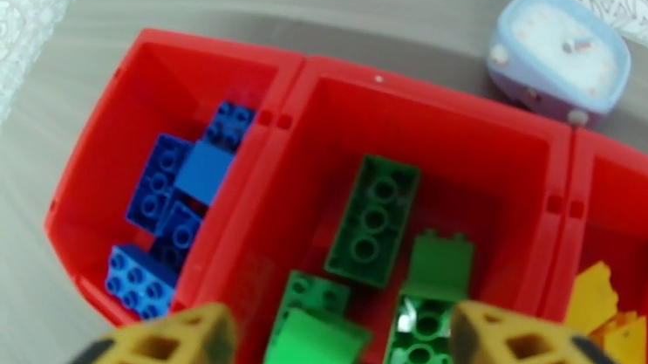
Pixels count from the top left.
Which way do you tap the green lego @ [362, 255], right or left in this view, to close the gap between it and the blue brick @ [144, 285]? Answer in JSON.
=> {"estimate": "left"}
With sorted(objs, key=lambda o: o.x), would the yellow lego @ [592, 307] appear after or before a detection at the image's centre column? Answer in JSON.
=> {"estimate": "after"}
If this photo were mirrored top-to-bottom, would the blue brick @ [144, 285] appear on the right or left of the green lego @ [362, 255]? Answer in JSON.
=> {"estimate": "left"}
